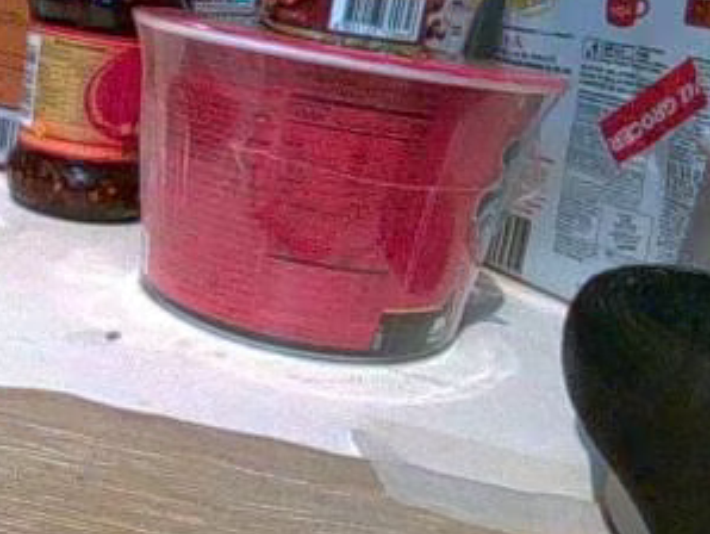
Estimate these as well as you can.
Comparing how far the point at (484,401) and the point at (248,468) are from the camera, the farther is the point at (484,401).
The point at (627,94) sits 33.1 cm from the camera.
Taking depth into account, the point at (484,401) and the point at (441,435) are 3.0 cm apart.
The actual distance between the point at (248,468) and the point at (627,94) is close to 20.0 cm.
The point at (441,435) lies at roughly 23.3 cm from the camera.
